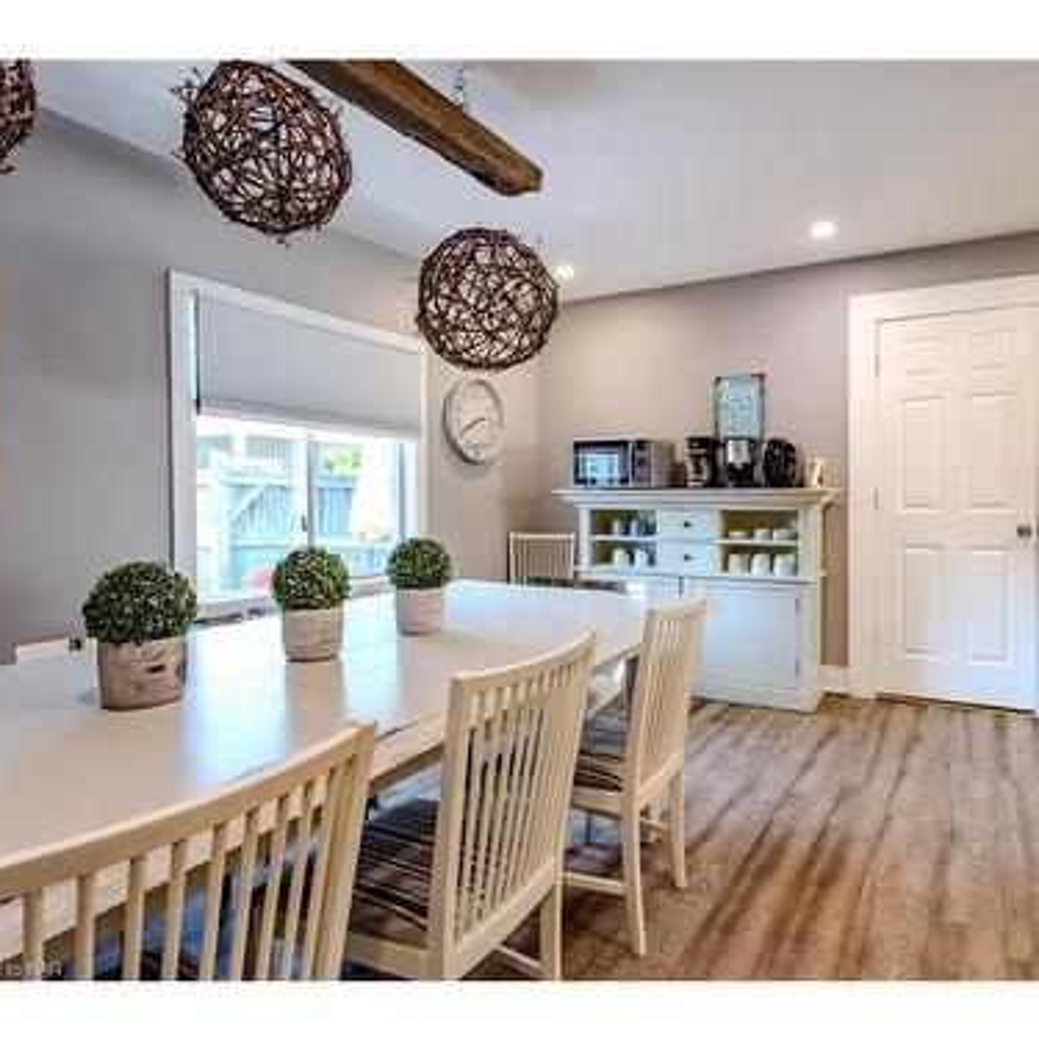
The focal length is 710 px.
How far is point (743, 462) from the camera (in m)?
4.117
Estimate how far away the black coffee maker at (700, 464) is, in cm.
422.7
